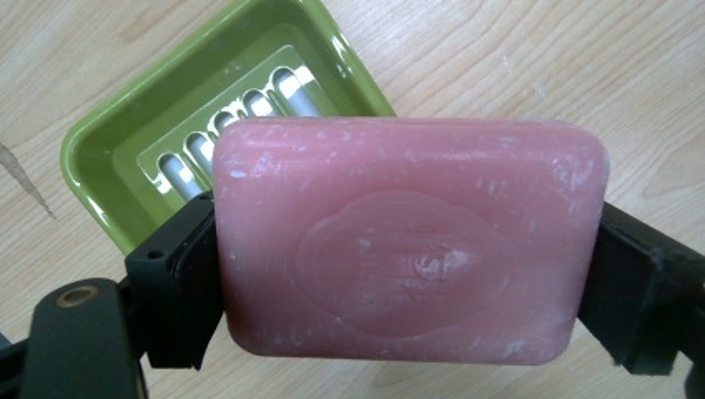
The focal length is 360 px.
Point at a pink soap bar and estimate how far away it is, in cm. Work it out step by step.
Pixel: (408, 226)
Edges: (218, 236), (592, 244)
Apparent span = √((592 - 218)² + (244 - 236)²) = 374 px
Physical span ≈ 7.2 cm
Distance from the camera = focal length · physical span / apparent span = 360 · 7.2 / 374 = 6.9 cm
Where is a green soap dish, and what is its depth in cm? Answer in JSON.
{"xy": [268, 62], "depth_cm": 16.6}
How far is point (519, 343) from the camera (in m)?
0.073
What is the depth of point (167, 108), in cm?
16.3
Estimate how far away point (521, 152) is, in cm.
6.1
